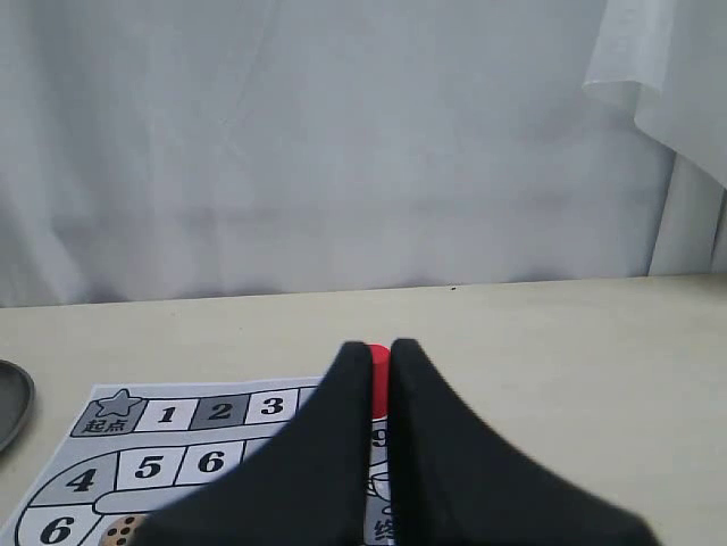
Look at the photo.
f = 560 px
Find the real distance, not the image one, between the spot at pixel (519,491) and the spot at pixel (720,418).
Approximately 20.3 inches.
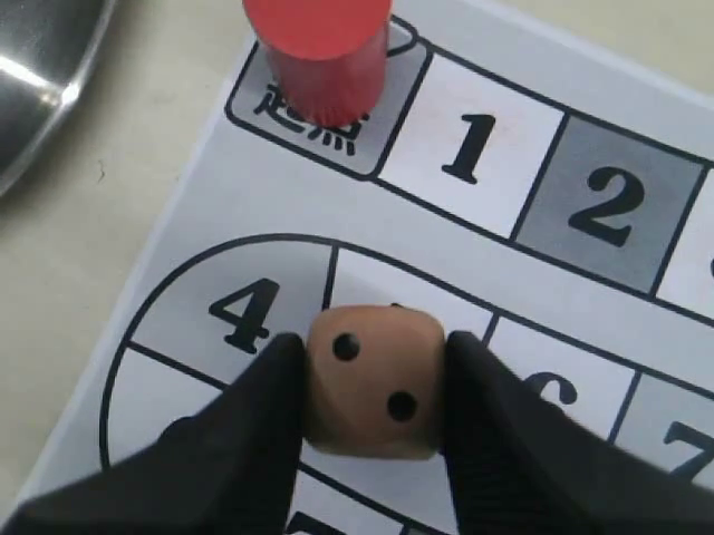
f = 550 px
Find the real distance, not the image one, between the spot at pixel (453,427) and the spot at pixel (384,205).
Approximately 3.2 inches.
